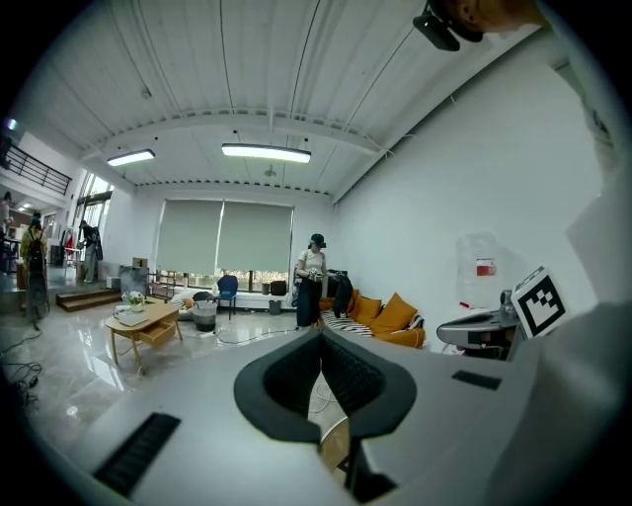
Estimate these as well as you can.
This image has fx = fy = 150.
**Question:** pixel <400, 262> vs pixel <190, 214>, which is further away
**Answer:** pixel <190, 214>

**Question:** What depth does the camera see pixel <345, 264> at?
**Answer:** 2.98 m

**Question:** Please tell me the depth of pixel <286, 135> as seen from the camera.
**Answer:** 1.70 m

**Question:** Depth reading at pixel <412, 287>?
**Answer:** 1.39 m

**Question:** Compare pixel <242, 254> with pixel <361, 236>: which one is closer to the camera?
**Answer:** pixel <361, 236>

